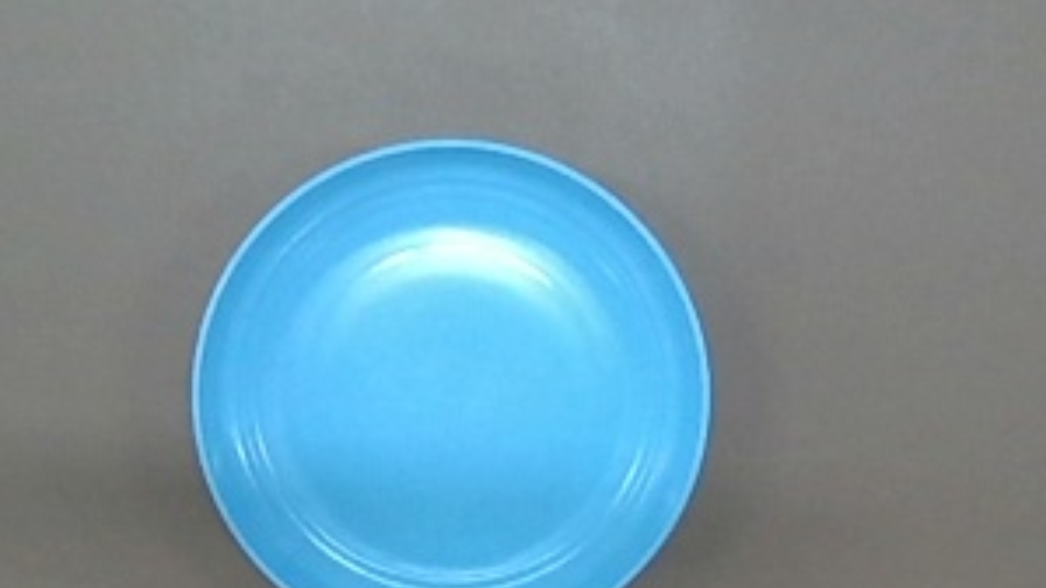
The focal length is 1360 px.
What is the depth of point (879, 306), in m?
0.54
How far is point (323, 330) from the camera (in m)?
0.53
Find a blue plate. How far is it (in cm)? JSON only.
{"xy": [449, 390], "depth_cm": 53.6}
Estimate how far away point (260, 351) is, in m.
0.53
